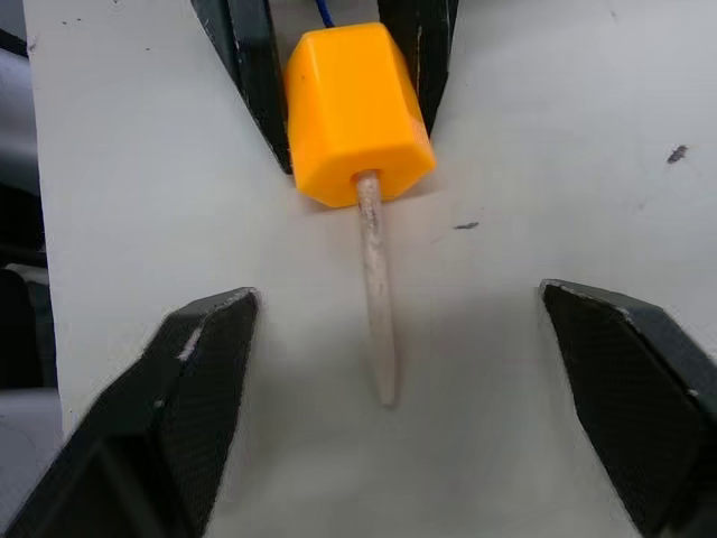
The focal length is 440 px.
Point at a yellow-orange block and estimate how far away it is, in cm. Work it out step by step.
Pixel: (354, 112)
Edge pixels: (341, 27), (364, 169)
Apparent span = sqrt((364 - 341)**2 + (169 - 27)**2) = 144 px
Physical span ~ 3.0 cm
Depth = focal length * physical span / apparent span = 440 * 3.0 / 144 = 9.2 cm
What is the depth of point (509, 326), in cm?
9.9
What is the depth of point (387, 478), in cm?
8.9
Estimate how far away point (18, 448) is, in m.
0.21
